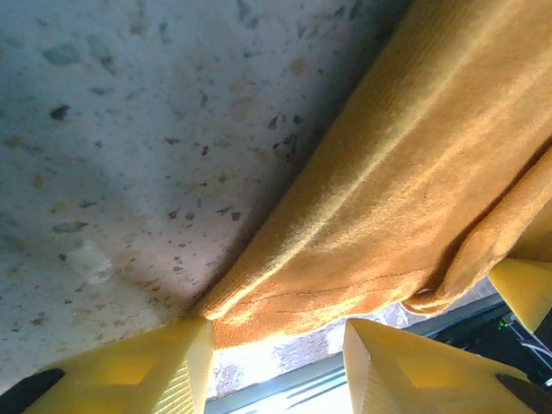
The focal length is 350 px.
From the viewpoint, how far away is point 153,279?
2.88 inches

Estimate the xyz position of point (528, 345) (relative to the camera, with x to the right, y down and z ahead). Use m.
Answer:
(0.266, 0.146, 0.367)

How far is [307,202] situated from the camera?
70 mm

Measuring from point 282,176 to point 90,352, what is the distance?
0.053 metres

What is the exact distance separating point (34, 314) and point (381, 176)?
0.246 feet

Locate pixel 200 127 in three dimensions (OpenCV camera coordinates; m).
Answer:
(-0.011, -0.012, 0.053)

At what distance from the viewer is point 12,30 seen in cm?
3.4

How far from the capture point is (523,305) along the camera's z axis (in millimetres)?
180

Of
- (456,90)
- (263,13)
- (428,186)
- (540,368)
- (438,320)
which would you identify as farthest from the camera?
(540,368)

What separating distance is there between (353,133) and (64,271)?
56 mm

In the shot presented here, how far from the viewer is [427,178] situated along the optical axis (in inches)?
3.49

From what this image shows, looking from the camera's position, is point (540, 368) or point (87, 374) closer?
point (87, 374)

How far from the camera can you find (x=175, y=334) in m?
0.078

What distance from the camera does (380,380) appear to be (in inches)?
2.47

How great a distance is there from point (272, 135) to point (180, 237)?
0.027 meters

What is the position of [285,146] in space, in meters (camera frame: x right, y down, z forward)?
(0.002, -0.011, 0.064)

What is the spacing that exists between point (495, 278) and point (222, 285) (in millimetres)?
180

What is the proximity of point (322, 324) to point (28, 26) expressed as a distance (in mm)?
116

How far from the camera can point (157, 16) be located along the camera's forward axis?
0.039 m

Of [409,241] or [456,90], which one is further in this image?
[409,241]

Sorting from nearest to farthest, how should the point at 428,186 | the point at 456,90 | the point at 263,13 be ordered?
the point at 263,13
the point at 456,90
the point at 428,186

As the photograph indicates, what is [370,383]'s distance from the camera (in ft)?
0.228
